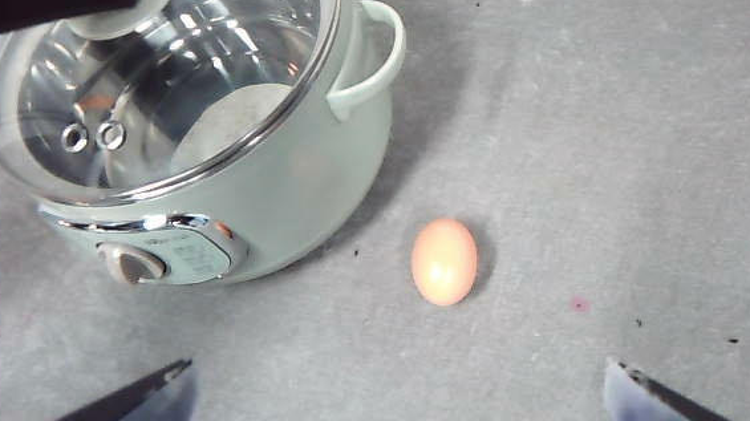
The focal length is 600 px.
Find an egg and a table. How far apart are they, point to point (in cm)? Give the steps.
Egg: at (444, 263), depth ≈ 37.1 cm
Table: at (671, 142), depth ≈ 40.9 cm
Difference in the image plane ≈ 17.6 cm
Depth difference = 40.9 − 37.1 = 3.8 cm
Distance = √(difference in the image plane² + depth difference²) = √(17.6² + 3.8²) = 18.0 cm
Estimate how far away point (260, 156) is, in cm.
32.0
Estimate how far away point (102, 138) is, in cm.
41.1
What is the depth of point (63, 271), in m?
0.47
